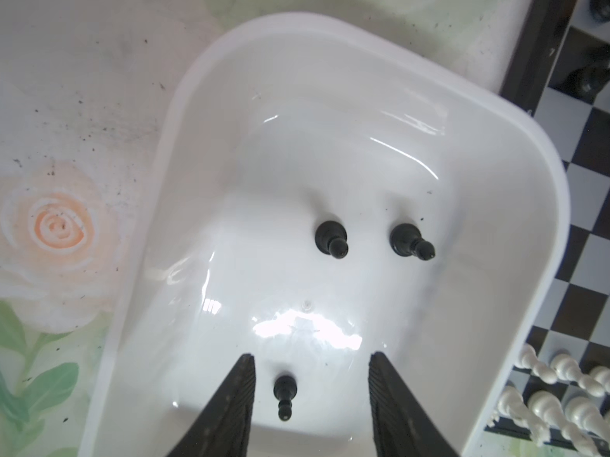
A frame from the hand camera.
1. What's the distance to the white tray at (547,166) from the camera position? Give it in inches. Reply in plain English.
From the lens, the white tray at (547,166) is about 4.0 inches away.
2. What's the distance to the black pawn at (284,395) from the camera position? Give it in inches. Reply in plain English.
From the lens, the black pawn at (284,395) is about 6.7 inches away.
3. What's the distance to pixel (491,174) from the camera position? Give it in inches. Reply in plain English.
From the lens, pixel (491,174) is about 4.9 inches away.
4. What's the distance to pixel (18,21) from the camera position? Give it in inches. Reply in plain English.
From the lens, pixel (18,21) is about 5.5 inches away.
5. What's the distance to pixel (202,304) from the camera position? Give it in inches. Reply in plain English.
From the lens, pixel (202,304) is about 6.6 inches away.
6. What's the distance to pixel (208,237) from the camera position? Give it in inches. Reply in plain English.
From the lens, pixel (208,237) is about 6.2 inches away.
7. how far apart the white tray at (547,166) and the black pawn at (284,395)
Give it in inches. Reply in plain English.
The direct distance between the white tray at (547,166) and the black pawn at (284,395) works out to 7.1 inches.
